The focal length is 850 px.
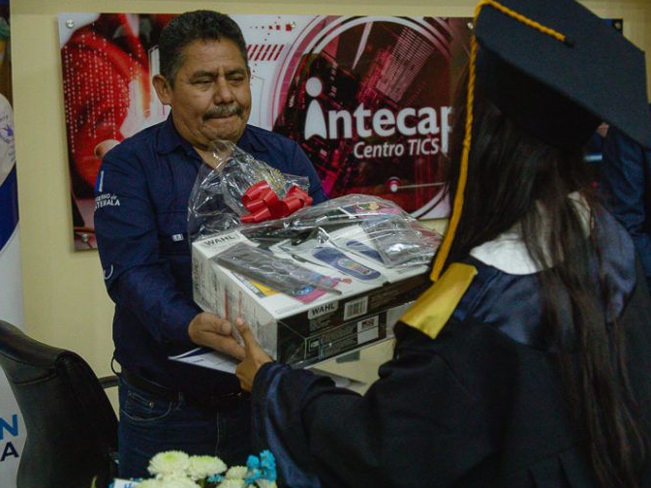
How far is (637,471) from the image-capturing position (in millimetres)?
1111

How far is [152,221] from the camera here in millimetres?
1960

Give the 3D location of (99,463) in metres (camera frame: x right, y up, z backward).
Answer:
(-0.54, -0.53, -2.07)

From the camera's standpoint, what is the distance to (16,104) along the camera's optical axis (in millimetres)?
3183

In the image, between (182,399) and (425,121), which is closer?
(182,399)

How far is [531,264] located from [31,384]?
1324mm

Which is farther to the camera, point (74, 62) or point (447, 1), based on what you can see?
point (447, 1)

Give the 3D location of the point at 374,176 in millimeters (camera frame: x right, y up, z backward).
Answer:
(215, 295, -3730)

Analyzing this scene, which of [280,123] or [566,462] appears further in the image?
[280,123]

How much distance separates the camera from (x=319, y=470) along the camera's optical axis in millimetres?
1227

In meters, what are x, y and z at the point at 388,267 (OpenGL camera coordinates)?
(0.11, -0.04, -1.54)

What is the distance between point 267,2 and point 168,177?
5.60ft

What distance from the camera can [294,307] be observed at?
54.8 inches

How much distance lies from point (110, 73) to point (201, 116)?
1398 millimetres

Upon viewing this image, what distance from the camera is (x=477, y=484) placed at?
114 cm

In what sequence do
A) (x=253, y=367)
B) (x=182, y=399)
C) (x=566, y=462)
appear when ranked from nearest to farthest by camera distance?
(x=566, y=462), (x=253, y=367), (x=182, y=399)

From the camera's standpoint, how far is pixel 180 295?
1.83m

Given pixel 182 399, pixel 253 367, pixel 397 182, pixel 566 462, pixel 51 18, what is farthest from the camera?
pixel 397 182

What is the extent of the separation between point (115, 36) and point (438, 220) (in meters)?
1.64

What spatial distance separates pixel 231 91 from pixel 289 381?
89 centimetres

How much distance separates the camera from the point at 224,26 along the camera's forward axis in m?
2.00

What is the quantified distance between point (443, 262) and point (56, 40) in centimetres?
243

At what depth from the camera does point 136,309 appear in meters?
1.85
